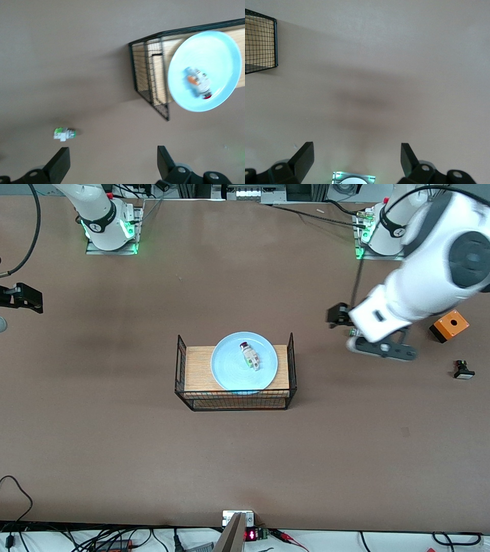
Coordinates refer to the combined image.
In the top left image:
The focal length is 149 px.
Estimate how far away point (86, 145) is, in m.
0.533
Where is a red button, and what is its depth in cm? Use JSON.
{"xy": [207, 97], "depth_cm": 33.9}
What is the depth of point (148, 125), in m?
0.554
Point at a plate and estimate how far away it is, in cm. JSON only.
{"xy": [222, 53], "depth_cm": 34.5}
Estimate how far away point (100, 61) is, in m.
0.464
